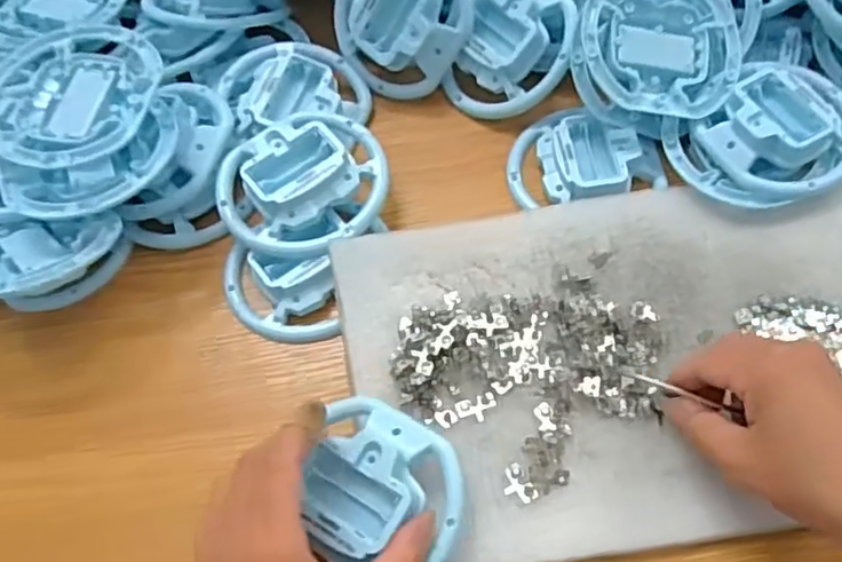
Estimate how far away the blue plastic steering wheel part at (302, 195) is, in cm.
44.2
